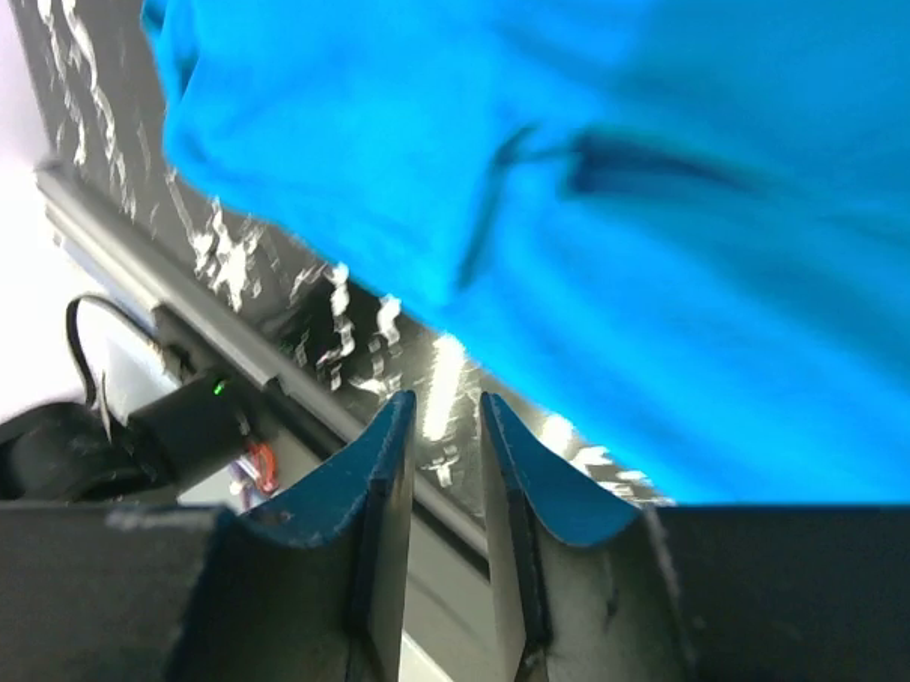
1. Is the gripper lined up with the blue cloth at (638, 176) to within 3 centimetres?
No.
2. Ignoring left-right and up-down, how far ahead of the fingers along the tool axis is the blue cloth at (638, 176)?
~5.0 centimetres.
